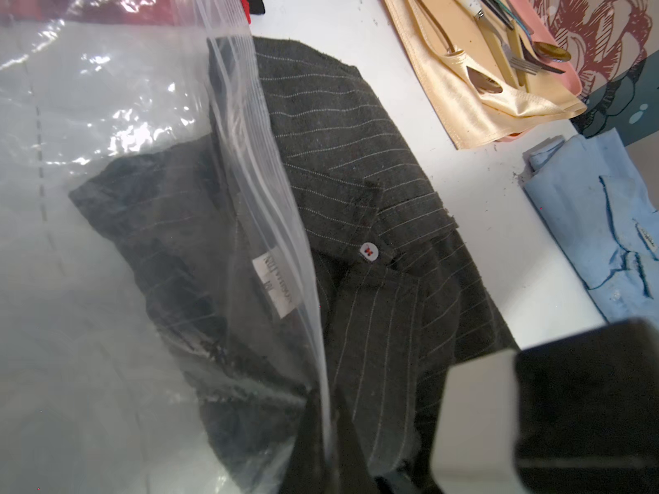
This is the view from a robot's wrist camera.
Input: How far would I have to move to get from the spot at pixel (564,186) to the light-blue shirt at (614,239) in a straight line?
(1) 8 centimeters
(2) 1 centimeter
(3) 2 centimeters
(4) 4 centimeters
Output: 1
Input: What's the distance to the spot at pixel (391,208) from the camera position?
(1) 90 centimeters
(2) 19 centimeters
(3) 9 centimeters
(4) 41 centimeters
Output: 2
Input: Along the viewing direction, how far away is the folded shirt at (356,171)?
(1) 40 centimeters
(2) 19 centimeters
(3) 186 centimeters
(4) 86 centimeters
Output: 2
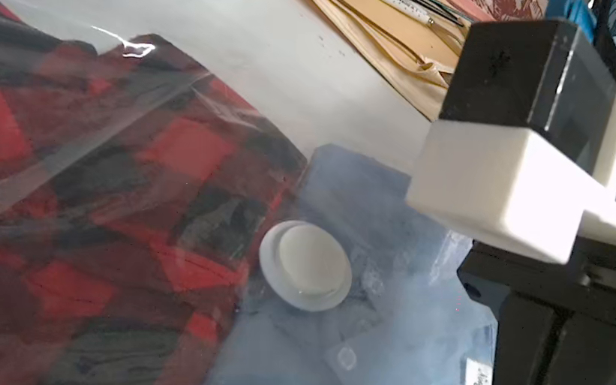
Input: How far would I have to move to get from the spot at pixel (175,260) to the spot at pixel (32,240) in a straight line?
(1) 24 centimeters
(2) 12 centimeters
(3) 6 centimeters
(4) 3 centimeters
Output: 3
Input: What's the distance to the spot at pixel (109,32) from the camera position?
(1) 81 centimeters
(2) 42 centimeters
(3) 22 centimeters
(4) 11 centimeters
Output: 2
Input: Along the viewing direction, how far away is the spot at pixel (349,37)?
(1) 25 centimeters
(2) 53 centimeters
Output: 2
